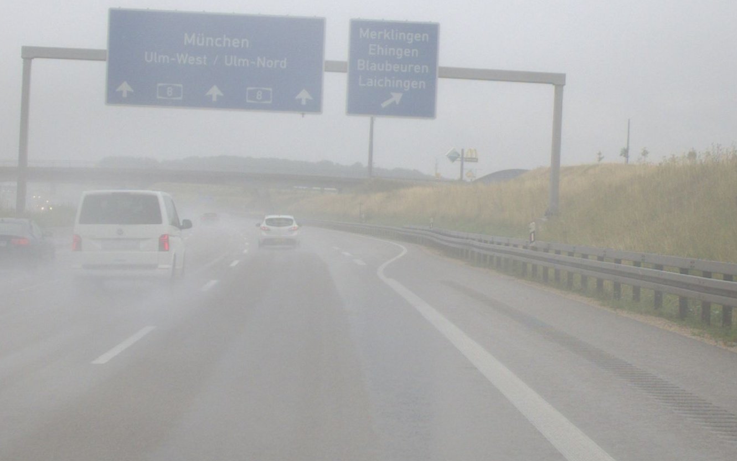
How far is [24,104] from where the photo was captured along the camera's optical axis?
79145 mm

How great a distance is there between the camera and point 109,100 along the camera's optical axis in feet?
261

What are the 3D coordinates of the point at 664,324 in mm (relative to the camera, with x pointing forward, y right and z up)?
(26897, 4184, -1321)

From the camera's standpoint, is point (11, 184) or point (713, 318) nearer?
point (713, 318)

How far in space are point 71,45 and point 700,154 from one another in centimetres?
5656

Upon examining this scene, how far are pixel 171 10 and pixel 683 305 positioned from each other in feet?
171

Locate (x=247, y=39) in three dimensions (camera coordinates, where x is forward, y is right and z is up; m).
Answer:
(79.97, -5.09, 7.99)

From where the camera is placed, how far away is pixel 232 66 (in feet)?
262

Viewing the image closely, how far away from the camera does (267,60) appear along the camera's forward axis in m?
79.9

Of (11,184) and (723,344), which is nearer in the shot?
(723,344)

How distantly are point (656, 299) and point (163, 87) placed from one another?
5016cm

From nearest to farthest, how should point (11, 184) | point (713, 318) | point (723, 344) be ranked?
point (723, 344), point (713, 318), point (11, 184)

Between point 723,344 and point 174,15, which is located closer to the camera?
point 723,344

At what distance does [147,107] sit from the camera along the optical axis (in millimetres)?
79635

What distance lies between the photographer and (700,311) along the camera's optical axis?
28095 millimetres

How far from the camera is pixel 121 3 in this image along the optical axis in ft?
260

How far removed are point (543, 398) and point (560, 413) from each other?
1119mm

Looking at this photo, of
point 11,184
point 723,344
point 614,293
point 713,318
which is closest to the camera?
point 723,344

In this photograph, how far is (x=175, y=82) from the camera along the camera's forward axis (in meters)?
79.9

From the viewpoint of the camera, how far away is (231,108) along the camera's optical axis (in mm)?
79760

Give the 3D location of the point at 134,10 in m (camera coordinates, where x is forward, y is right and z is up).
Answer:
(79.49, -9.79, 9.17)

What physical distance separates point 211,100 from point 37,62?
7.41 meters

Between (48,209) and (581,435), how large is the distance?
2664 inches
